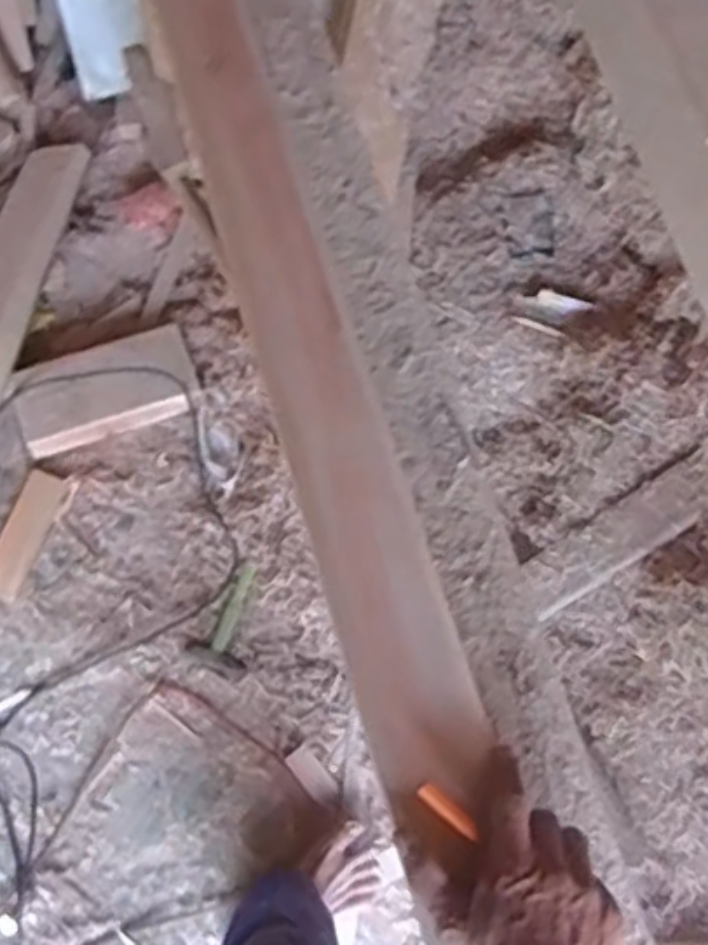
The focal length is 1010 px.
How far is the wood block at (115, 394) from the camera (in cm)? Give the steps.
Opposite edges: (16, 420), (192, 363)
True span: about 27.3 cm
Span in pixels = sqrt((192 - 16)^2 + (420 - 363)^2) = 185 px
Depth = focal length * true span / span in pixels = 1010 * 27.3 / 185 = 149.0 cm
